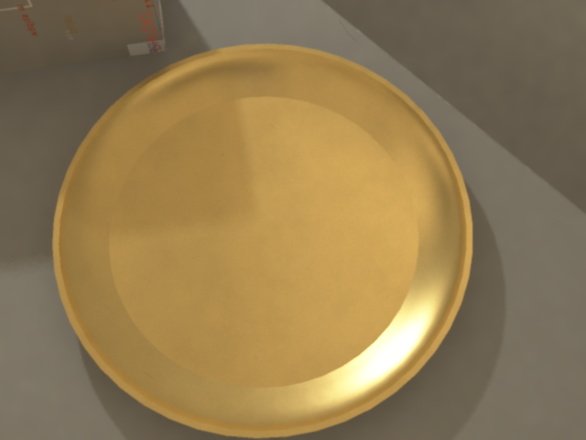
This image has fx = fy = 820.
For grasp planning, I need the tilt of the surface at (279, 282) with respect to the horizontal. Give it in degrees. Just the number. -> 0
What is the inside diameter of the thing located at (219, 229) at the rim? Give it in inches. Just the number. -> 7
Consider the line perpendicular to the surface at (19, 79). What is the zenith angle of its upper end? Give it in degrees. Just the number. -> 0
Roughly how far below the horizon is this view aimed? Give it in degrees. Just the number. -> 69
